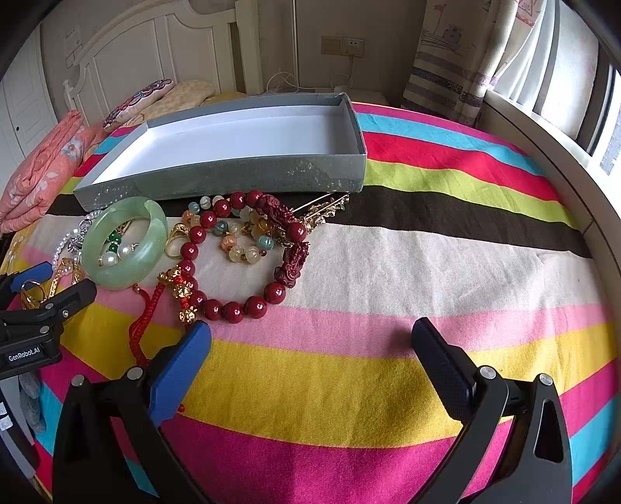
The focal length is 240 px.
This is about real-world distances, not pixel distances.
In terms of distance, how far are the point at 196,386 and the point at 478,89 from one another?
0.628 meters

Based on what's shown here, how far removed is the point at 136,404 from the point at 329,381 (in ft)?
0.266

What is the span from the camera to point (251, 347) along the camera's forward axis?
10.8 centimetres

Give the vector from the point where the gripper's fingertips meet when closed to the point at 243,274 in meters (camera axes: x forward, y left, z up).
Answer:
(0.003, 0.040, 0.026)

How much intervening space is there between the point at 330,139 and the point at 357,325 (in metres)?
0.183

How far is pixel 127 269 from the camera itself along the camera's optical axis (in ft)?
0.387

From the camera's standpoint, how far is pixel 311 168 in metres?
0.151

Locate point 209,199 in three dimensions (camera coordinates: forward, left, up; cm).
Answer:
(16.6, 7.8, 4.3)

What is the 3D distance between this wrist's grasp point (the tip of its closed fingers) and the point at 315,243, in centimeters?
4.7

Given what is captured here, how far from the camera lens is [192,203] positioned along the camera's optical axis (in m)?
0.162

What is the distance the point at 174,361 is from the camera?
0.072 metres

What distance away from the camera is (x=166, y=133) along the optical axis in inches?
10.06

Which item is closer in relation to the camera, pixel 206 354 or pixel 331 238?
pixel 206 354

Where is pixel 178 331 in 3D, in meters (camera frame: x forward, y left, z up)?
(0.111, 0.073, -0.041)

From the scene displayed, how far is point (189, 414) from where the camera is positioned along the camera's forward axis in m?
0.086

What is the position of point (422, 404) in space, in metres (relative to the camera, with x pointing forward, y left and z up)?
(0.089, -0.052, -0.070)

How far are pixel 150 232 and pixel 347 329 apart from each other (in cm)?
13.6

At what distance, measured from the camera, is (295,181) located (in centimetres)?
15.9

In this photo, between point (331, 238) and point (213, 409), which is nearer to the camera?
point (213, 409)

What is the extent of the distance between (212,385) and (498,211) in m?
0.251

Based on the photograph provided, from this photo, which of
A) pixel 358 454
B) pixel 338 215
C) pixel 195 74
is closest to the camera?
pixel 358 454

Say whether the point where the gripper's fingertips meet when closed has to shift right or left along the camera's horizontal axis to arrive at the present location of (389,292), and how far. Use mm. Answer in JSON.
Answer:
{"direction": "right", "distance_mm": 41}

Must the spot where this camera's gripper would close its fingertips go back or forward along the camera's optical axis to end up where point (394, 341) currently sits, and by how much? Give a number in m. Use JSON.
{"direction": "back", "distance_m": 0.021}

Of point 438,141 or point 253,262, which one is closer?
point 253,262

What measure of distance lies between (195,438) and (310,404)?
0.060 meters

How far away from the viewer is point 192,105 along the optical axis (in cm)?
72.1

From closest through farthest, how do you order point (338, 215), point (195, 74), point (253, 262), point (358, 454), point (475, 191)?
point (358, 454)
point (253, 262)
point (338, 215)
point (475, 191)
point (195, 74)
